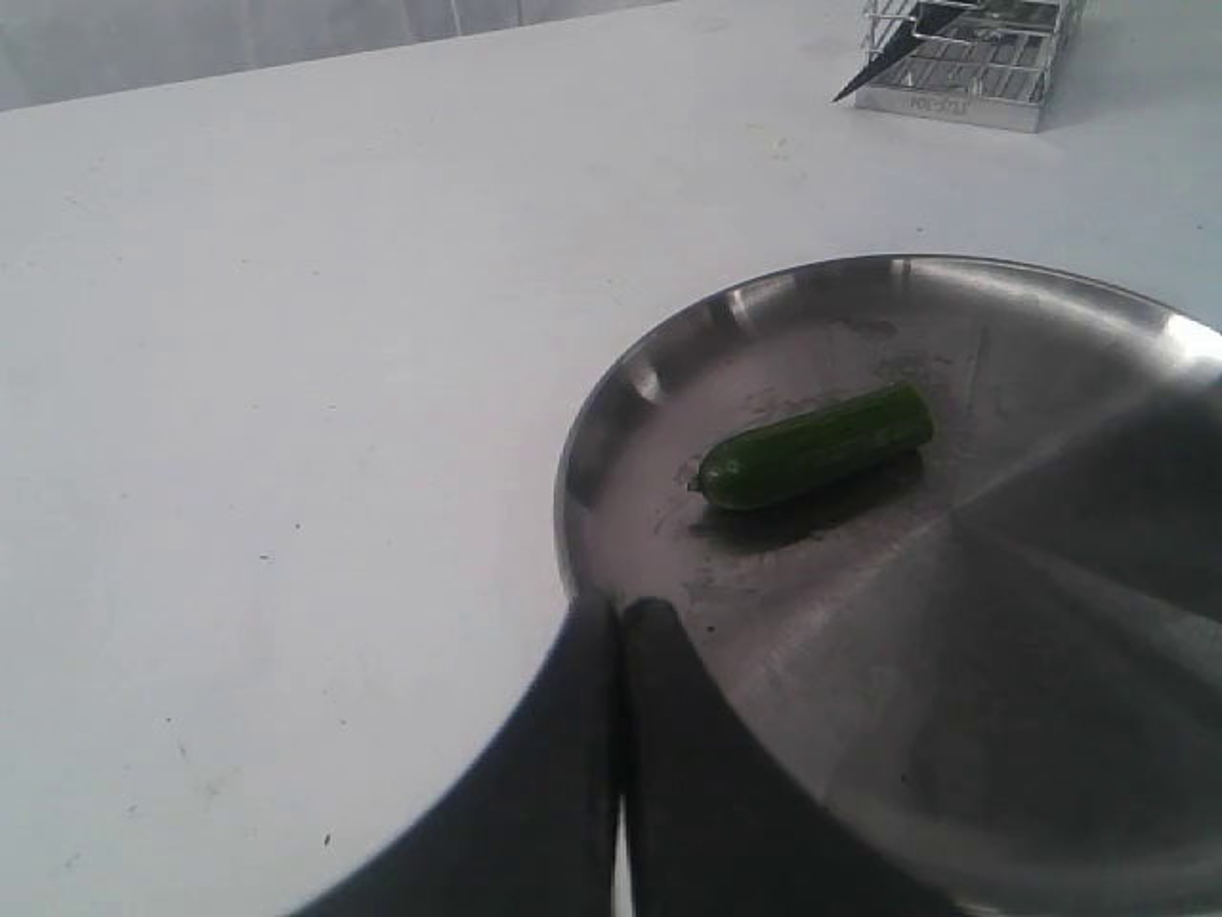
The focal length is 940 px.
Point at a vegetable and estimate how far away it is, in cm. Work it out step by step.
Position in the image: (816, 444)
Opposite edges: (695, 490), (928, 412)
Apparent size = √((928 - 695)² + (490 - 412)²) = 246 px
True size ≈ 8.6 cm
Depth = focal length × true size / apparent size = 940 × 8.6 / 246 = 32.9 cm
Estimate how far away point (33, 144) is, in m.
0.602
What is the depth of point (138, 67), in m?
0.710
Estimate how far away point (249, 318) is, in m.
0.426
